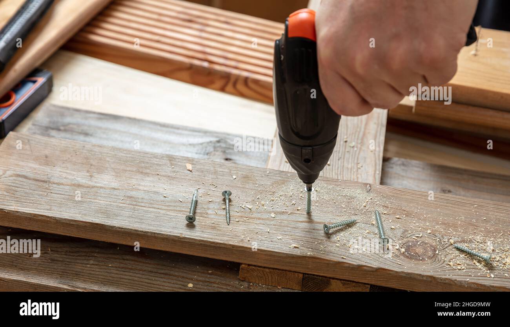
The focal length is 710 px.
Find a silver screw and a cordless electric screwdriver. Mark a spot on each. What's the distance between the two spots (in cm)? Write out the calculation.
Silver screw: pixel (474, 253), depth ≈ 71.3 cm
Cordless electric screwdriver: pixel (302, 101), depth ≈ 64.0 cm
Offset in the image plane ≈ 23.1 cm
Depth offset = 71.3 - 64.0 = 7.3 cm
Straight-line distance = sqrt(offset in the image plane^2 + depth offset^2) = sqrt(23.1^2 + 7.3^2) = 24.2 cm
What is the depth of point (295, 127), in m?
0.66
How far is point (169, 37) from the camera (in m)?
1.04
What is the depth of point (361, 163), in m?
0.83
